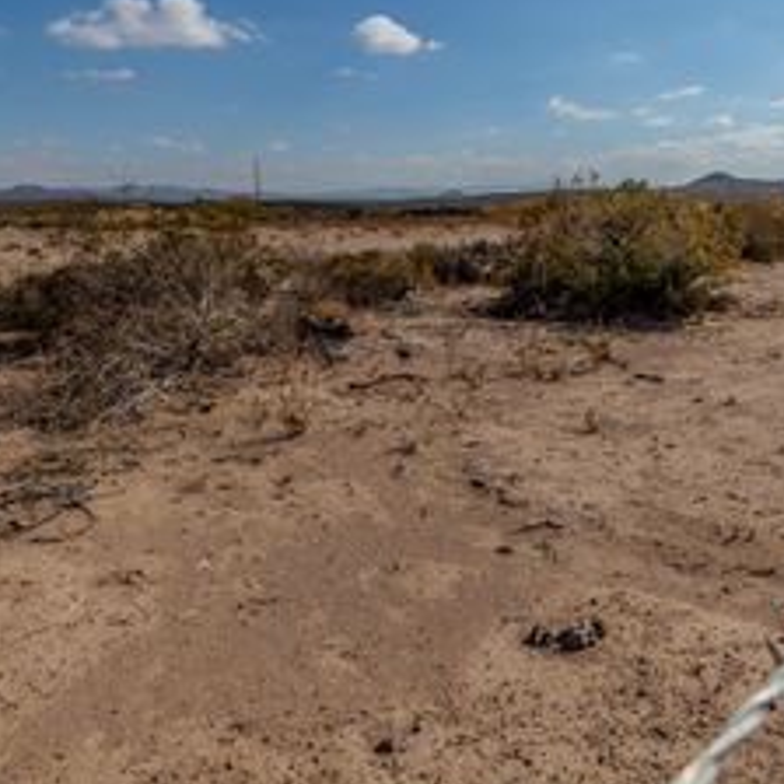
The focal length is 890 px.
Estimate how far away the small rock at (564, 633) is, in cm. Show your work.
Edge pixels: (521, 642), (606, 629)
Real span ~ 37.8 cm
Span in pixels = sqrt((606 - 521)**2 + (642 - 629)**2) = 86 px
Distance = focal length * real span / span in pixels = 890 * 37.8 / 86 = 391.2 cm
